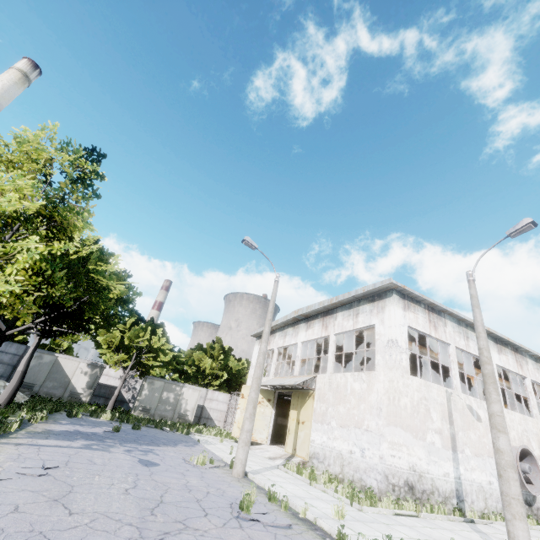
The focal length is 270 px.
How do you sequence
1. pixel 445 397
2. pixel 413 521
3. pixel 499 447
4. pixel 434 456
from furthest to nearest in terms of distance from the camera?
1. pixel 445 397
2. pixel 434 456
3. pixel 413 521
4. pixel 499 447

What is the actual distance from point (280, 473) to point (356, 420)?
4624 millimetres

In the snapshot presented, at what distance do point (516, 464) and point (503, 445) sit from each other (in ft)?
31.5

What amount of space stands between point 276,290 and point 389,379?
7126 mm

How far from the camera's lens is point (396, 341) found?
46.1ft

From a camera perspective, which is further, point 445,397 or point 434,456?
point 445,397

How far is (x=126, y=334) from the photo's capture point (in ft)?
79.8

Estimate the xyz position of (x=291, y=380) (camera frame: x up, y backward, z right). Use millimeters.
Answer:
(-7866, -19141, 1525)

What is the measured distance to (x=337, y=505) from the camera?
26.3 ft

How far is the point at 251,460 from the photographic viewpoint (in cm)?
1490

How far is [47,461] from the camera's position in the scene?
7336 mm

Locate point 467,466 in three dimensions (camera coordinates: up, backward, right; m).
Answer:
(-9.61, -13.23, 9.65)

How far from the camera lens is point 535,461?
48.7 feet

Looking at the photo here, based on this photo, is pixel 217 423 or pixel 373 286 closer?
pixel 373 286

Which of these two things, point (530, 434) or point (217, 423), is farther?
point (217, 423)

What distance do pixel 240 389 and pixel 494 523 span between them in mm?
27058

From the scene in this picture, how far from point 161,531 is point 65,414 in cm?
1626

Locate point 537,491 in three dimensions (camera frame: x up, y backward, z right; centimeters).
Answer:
(-1148, -1399, 1384)

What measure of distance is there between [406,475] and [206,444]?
1171 cm

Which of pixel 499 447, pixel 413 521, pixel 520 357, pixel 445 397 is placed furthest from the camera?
pixel 520 357

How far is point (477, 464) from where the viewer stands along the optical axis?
13.6m

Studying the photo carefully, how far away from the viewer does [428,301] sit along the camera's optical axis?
1598cm

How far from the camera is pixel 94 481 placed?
6.66 m
